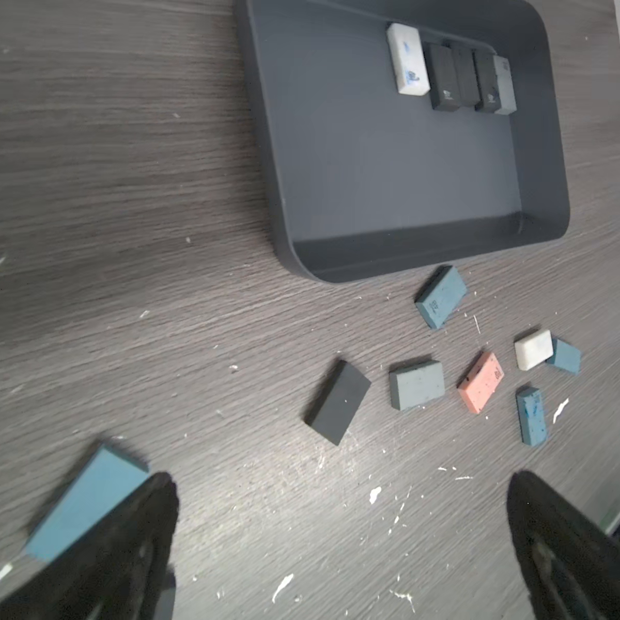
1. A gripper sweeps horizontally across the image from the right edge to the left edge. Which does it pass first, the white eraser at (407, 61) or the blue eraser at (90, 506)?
the white eraser
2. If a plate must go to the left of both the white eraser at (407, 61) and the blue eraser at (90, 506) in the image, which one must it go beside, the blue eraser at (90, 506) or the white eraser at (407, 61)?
the blue eraser
